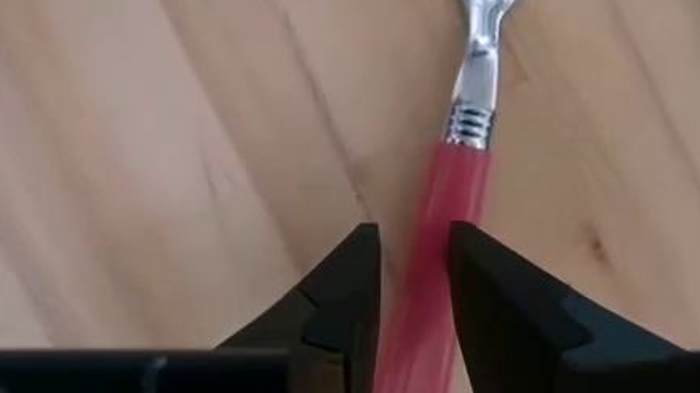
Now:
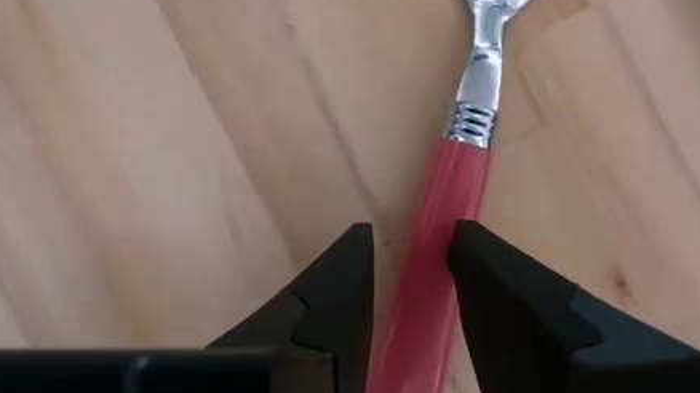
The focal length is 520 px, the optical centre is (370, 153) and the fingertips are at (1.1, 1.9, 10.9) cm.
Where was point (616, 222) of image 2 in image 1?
[599, 194]
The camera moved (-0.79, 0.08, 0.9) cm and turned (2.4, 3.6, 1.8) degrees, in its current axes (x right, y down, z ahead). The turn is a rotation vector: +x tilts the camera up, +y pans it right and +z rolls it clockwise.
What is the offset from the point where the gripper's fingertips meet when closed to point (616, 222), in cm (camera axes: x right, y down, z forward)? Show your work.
In image 1: (599, 194)
Lens distortion: small
Corrected for the turn = (599, 194) rotated by (-2.4, -3.6, -1.8) degrees = (563, 208)
Parallax in x = 563 - 616 = -53 px
Pixels from centre = 563 - 370 = 193 px
Depth = (focal length * move right - pixels from centre * move ahead) / parallax = (520 * (-0.79) - 193 * 0.9) / (-53) = (-410.8 - 173.7) / (-53) = -584.5 / (-53) = 11.0 cm
Right of the camera = (x - centre x) * depth / focal length = (616 - 370) * 11.0 / 520 = 5.2 cm
Down from the camera = (y - centre y) * depth / focal length = (222 - 153) * 11.0 / 520 = 1.5 cm
From the fingertips = (right, down, depth) - fingertips = (5.2, 1.5, 11.0) - (1.1, 1.9, 10.9) = (4.1, -0.4, 0.1) cm
Between the fingers? maybe
